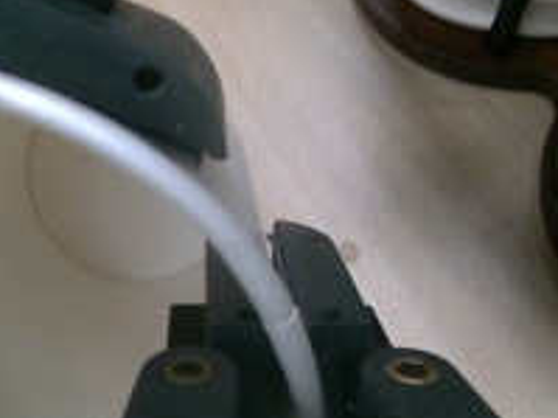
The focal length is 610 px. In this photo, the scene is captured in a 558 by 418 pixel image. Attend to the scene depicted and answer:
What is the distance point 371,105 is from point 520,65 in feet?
0.136

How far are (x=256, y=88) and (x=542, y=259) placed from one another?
0.320 feet

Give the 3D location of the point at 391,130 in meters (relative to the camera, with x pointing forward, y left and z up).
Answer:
(0.188, -0.033, 0.023)

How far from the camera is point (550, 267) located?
0.168m

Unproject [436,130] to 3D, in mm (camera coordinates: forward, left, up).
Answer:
(186, -45, 23)

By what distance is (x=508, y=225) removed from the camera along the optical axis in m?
0.174

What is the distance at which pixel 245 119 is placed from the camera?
196 mm

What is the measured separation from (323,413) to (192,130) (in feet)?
0.133

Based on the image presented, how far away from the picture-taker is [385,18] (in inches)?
7.60

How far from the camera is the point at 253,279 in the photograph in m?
0.070

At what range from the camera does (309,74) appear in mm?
199

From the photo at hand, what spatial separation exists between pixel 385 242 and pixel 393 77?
54mm

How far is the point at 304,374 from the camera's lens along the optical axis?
0.073 metres

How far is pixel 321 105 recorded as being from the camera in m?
0.194

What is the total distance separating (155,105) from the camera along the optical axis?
86 millimetres

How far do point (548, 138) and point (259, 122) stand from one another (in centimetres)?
8.2

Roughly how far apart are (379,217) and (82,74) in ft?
0.371

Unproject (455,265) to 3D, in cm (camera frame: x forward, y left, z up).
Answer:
(17.1, -4.7, -1.5)
